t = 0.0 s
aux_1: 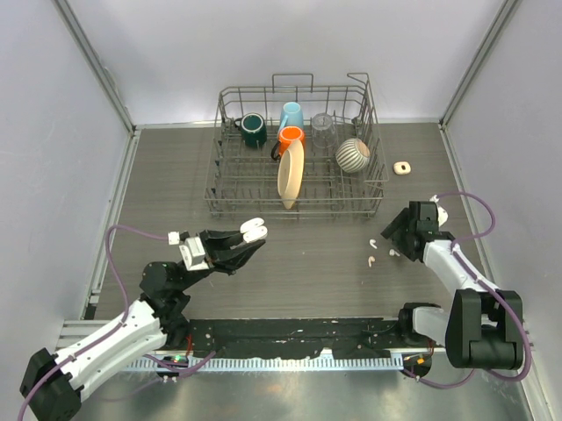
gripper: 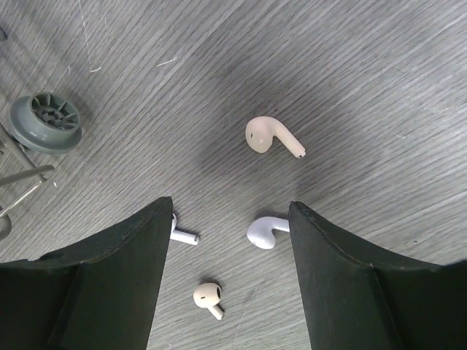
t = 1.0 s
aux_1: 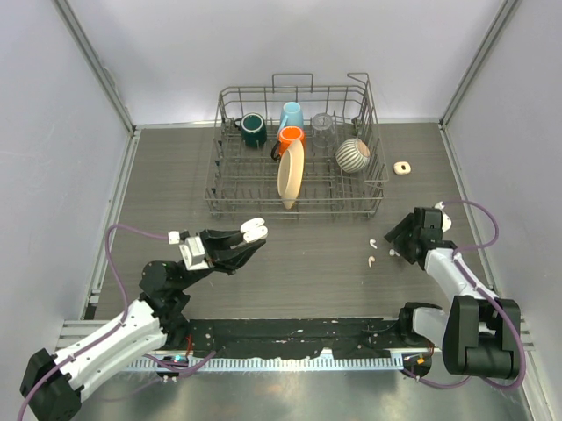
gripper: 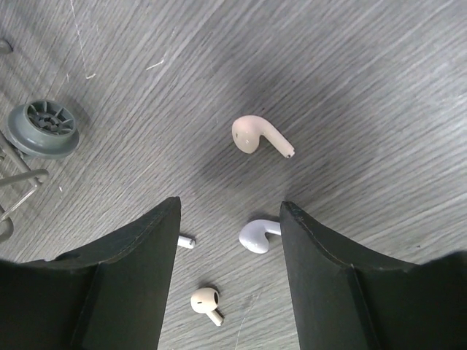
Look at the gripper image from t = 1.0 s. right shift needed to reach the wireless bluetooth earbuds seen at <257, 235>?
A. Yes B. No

A

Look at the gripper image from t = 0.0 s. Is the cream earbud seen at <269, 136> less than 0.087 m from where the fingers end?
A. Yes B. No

A

